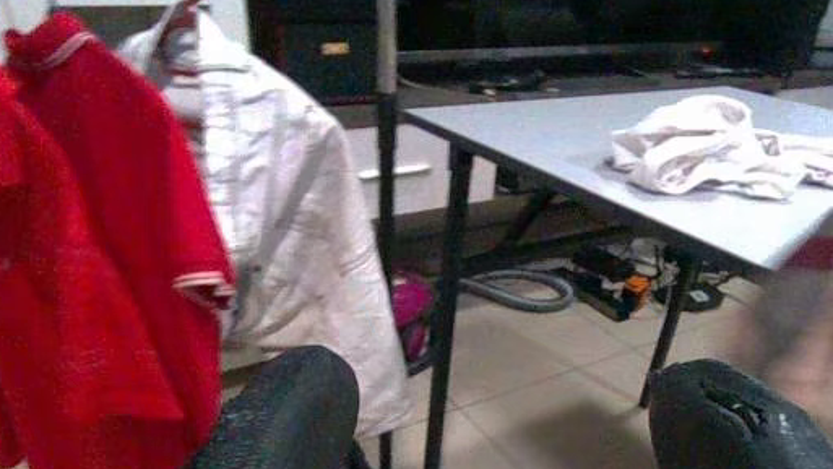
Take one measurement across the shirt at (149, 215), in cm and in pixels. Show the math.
Physical span ≈ 10.4 cm
Edge pixels: (101, 240), (201, 189)
Apparent span = sqrt((201 - 101)^2 + (240 - 189)^2) = 112 px
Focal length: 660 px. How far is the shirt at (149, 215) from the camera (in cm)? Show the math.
Distance from the camera = focal length * physical span / apparent span = 660 * 10.4 / 112 = 61.3 cm
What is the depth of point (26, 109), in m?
0.548
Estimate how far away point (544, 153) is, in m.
0.724
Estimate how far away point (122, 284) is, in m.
0.586
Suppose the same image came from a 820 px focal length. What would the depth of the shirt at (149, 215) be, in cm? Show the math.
Distance from the camera = focal length * physical span / apparent span = 820 * 10.4 / 112 = 76.1 cm
